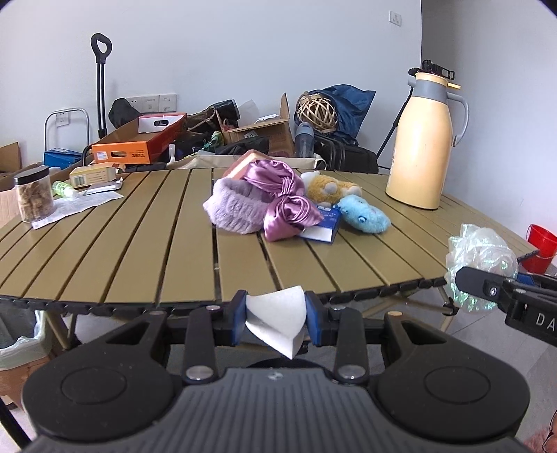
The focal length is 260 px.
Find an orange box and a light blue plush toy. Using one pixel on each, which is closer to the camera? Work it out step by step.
Orange box: at (126, 145), depth ≈ 65.2 cm
Light blue plush toy: at (368, 219), depth ≈ 36.7 cm
Comparison: 36.7 < 65.2
Closer to the camera: light blue plush toy
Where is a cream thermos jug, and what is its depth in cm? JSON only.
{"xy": [424, 142], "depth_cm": 47.6}
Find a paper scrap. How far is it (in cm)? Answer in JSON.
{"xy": [66, 206], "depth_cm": 40.0}
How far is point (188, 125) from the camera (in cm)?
102.5
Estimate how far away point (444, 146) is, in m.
0.47
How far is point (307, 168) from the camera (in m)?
0.81
